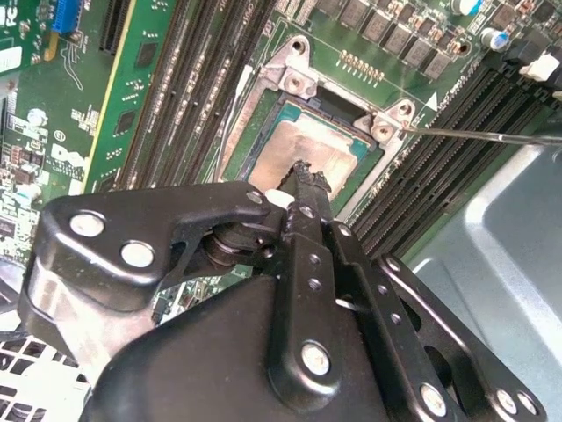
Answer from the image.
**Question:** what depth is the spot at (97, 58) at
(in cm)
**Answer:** 14.6 centimeters.

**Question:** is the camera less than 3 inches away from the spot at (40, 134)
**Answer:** No.

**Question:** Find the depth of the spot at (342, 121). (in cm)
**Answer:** 16.1 centimeters.

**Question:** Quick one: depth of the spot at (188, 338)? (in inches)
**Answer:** 2.4 inches.

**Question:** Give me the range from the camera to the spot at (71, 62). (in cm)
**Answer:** 14.7 centimeters.

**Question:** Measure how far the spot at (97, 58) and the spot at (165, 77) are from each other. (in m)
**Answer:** 0.030 meters.

